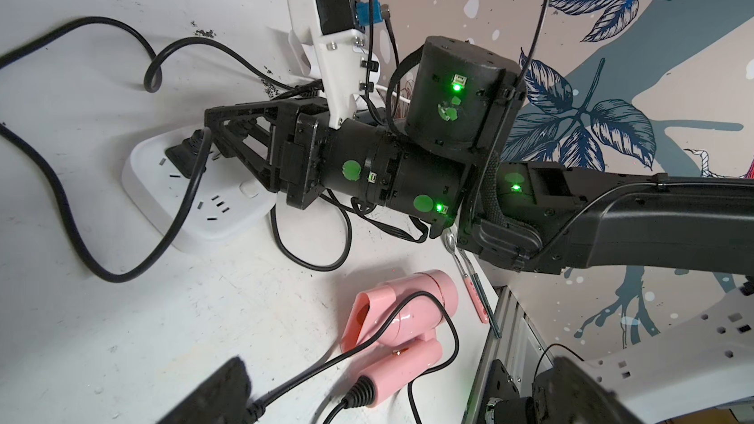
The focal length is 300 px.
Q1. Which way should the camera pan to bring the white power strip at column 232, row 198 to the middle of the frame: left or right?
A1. Left

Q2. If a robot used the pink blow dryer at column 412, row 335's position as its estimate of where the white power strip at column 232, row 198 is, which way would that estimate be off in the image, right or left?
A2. Right

